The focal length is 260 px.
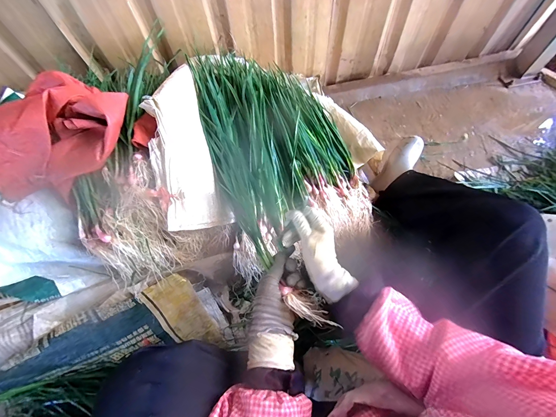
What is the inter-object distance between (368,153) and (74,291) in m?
0.80

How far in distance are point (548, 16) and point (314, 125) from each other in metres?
1.14

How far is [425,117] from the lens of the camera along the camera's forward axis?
1057mm

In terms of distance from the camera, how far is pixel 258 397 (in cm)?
31.2

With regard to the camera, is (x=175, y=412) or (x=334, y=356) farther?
(x=334, y=356)

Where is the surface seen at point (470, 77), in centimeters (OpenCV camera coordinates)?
(86.6, -58.6, 114.5)

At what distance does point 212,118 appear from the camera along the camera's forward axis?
1.919ft

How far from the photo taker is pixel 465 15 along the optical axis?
99.0 centimetres

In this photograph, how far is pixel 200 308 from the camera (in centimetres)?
57.7

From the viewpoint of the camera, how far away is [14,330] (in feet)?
1.65

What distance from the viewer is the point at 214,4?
792 mm

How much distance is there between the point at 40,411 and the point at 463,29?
5.848ft

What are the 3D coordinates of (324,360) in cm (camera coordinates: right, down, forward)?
(9.8, 32.2, 54.2)

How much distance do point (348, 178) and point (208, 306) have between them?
0.47m

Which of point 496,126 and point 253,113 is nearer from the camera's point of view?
point 253,113

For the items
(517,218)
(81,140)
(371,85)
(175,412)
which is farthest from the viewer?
(371,85)

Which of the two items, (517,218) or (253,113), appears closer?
(517,218)

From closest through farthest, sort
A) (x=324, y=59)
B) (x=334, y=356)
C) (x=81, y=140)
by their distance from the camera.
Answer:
(x=81, y=140) → (x=334, y=356) → (x=324, y=59)

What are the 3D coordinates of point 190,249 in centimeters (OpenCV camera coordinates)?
(-18.4, 8.6, 53.6)

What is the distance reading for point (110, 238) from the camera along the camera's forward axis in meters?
0.44

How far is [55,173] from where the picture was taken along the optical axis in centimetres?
46.5

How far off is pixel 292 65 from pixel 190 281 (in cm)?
88.7

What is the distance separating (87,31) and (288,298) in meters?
0.98
